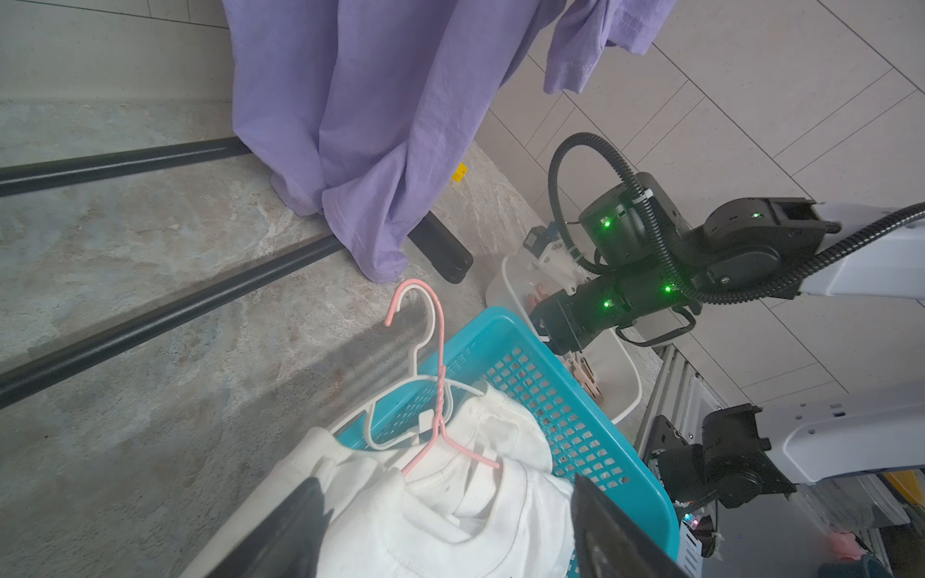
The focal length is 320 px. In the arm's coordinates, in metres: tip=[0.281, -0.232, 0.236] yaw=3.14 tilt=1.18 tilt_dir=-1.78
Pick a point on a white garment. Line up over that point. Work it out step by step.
White garment: pixel (493, 424)
Going straight down, the gripper lands at: (362, 523)
Gap right in the image ≈ 0.126 m
Gap up in the image ≈ 0.083 m
Image right, in the arm's axes = (cos(yaw), sin(yaw)) = (cos(3.14), sin(3.14)) = (-1.000, 0.002)
Image up, in the arm's axes = (-sin(yaw), cos(yaw)) = (-0.002, -1.000)
Move = gap right × image right + gap up × image up = 0.126 × (-1.000, 0.002) + 0.083 × (-0.002, -1.000) = (-0.126, -0.083) m
Target = tip + move = (0.281, -0.232) + (-0.126, -0.083) = (0.155, -0.315) m
Distance to move = √((-0.126)² + (-0.083)²) = 0.151 m
Lined up already (within 0.02 m)? 0.151 ≥ 0.02, so no
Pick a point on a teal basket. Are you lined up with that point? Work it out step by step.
Teal basket: pixel (496, 350)
Going straight down, the gripper lands at: (362, 523)
Gap right in the image ≈ 0.135 m
Gap up in the image ≈ 0.158 m
Image right, in the arm's axes = (cos(yaw), sin(yaw)) = (cos(3.14), sin(3.14)) = (-1.000, 0.002)
Image up, in the arm's axes = (-sin(yaw), cos(yaw)) = (-0.002, -1.000)
Move = gap right × image right + gap up × image up = 0.135 × (-1.000, 0.002) + 0.158 × (-0.002, -1.000) = (-0.135, -0.158) m
Target = tip + move = (0.281, -0.232) + (-0.135, -0.158) = (0.146, -0.390) m
Distance to move = √((-0.135)² + (-0.158)²) = 0.208 m
Lined up (within 0.02 m)? 0.208 ≥ 0.02, so no
